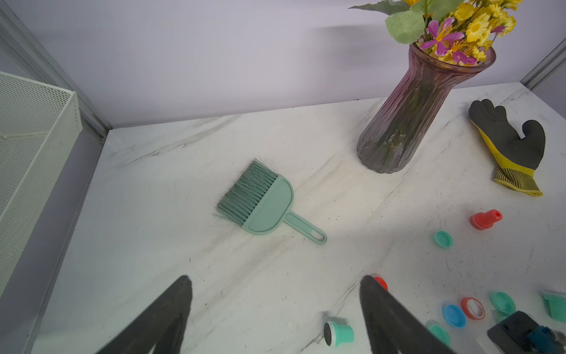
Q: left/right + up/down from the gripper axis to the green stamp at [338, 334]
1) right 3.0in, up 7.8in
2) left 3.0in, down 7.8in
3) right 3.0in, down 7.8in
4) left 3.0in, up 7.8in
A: 3
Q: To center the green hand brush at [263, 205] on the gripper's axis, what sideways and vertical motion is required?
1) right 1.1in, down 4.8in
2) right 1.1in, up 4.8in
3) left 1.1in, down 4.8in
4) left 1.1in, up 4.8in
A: 3
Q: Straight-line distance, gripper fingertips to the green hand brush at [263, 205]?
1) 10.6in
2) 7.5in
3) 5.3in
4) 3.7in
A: 1
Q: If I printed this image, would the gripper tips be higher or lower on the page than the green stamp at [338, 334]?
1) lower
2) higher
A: 2
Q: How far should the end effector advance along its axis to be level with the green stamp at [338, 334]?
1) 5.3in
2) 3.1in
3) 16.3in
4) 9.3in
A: 2
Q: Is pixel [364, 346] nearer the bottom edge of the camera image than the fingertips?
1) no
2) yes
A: 2
